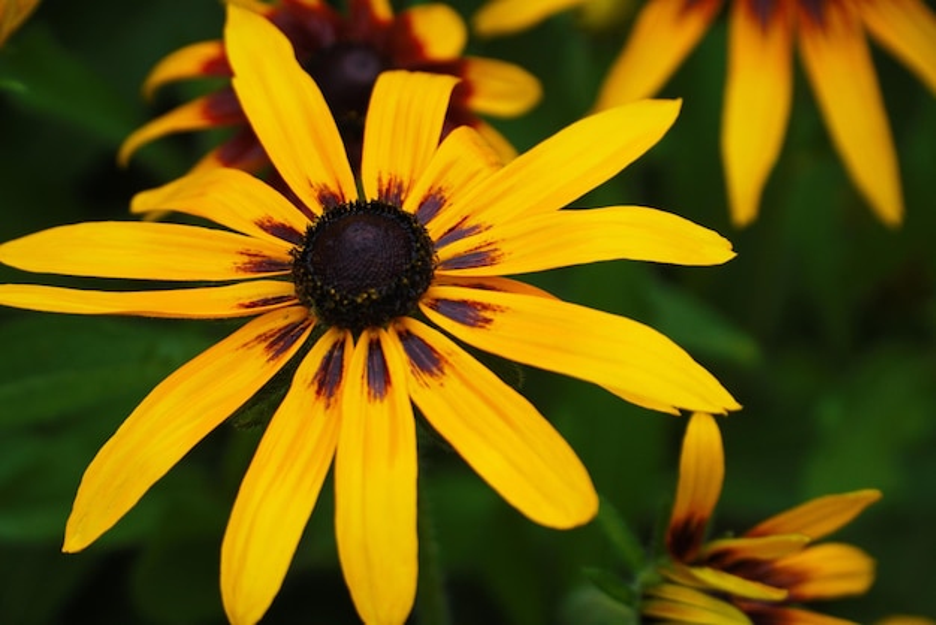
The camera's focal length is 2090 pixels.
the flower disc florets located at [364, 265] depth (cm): 25.8
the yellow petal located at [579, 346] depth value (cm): 24.8
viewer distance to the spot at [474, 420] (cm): 24.5
